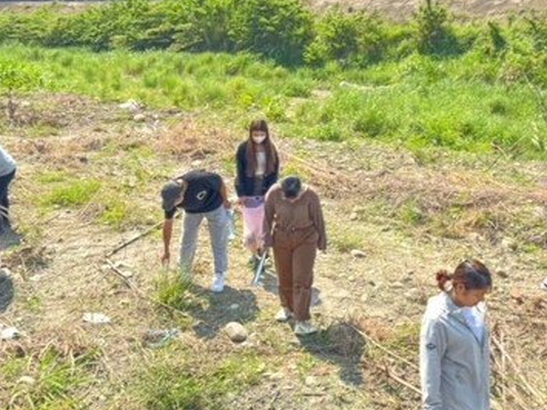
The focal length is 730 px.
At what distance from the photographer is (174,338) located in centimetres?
536

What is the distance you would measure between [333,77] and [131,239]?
16524 millimetres

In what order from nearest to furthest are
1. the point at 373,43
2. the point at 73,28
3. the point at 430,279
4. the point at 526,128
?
the point at 430,279
the point at 526,128
the point at 373,43
the point at 73,28

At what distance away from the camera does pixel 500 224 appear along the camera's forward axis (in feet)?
26.2

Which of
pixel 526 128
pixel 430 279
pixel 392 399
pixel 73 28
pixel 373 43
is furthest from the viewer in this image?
pixel 73 28

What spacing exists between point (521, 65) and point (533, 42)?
3134 millimetres

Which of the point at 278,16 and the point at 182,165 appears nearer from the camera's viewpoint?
the point at 182,165

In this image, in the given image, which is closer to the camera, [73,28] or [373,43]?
[373,43]

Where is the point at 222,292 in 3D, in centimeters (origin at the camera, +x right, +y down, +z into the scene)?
(-42, 71, 611)

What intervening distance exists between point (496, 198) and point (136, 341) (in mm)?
5019

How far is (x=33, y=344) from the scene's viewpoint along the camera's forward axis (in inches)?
206

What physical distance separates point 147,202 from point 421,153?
484 cm

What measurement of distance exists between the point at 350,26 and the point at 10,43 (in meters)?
16.1

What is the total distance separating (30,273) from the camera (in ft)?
21.7

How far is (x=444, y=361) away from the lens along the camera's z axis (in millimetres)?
3296

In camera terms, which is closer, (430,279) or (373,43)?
(430,279)

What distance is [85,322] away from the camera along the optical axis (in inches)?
221

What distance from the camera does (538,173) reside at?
1054cm

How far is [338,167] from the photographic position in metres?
10.6

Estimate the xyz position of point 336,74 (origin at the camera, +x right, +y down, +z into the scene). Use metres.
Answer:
(2.03, -4.18, 23.11)

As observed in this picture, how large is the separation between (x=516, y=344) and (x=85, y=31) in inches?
1167

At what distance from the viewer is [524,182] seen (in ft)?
32.5

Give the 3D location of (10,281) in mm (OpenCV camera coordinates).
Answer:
(-2284, 653, 6397)
